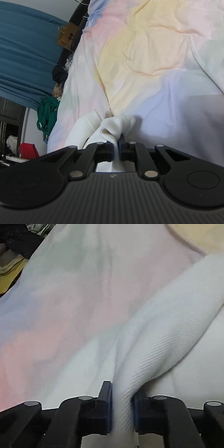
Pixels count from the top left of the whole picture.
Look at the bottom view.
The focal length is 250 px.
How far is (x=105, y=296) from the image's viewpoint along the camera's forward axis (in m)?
0.327

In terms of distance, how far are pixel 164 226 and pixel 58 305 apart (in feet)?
0.690

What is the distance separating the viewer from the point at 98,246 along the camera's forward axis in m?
0.401

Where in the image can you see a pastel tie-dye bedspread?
[70, 282]

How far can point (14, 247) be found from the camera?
1036 mm

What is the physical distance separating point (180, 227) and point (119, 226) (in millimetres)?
114

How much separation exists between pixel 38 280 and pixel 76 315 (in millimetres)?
141

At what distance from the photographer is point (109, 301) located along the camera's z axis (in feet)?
1.045

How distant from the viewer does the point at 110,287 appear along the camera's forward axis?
1.094 ft

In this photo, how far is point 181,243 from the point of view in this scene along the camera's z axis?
1.081 feet

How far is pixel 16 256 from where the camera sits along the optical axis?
107.5cm

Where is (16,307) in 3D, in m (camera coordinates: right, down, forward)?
(-0.159, -0.046, 0.393)

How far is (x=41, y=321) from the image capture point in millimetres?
349

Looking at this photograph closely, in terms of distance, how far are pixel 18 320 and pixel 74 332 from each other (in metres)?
0.117

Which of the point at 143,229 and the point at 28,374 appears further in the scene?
the point at 143,229

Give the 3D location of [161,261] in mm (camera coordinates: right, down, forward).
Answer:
(67, -102, 324)

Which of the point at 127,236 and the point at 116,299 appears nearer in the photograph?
the point at 116,299

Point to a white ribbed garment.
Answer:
(186, 325)
